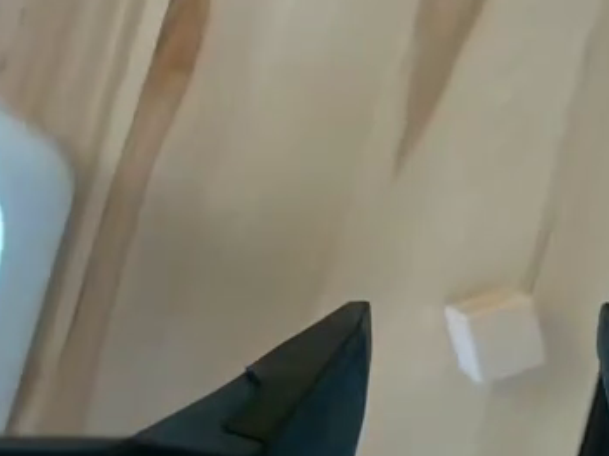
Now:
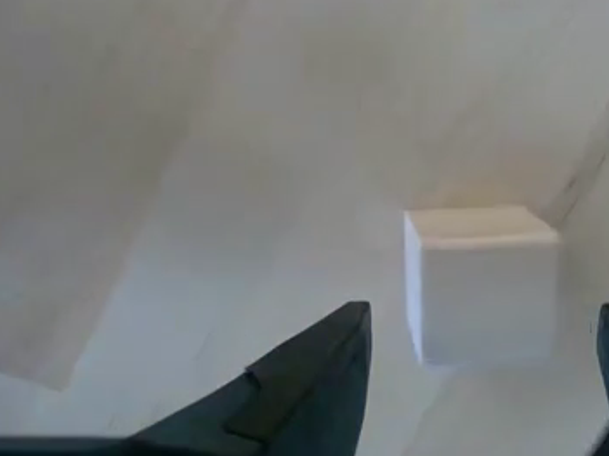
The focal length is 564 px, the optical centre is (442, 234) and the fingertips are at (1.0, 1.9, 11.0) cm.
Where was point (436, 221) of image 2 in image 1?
[468, 305]
